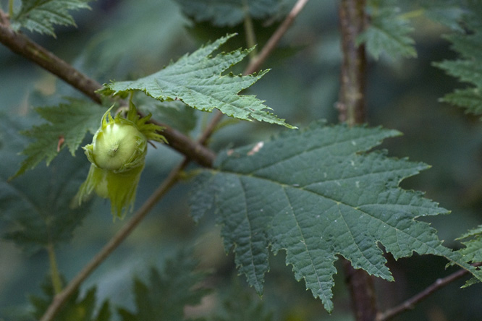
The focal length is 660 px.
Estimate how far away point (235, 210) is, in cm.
21.6
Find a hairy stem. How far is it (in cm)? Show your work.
Location: (54, 270)
Endpoints: (49, 243), (58, 293)
Size in pixels = √((58 − 49)² + (293 − 243)²) = 51 px
Real size ≈ 1.9 cm
Depth = focal length × real size ÷ size in pixels = 660 × 1.9 ÷ 51 = 24.6 cm
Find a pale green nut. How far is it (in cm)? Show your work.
Location: (117, 159)
Endpoints: (113, 214), (134, 108)
Size in pixels = √((134 − 113)² + (214 − 108)²) = 108 px
Real size ≈ 3.0 cm
Depth = focal length × real size ÷ size in pixels = 660 × 3.0 ÷ 108 = 18.3 cm
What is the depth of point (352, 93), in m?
0.251
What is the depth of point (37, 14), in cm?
20.3
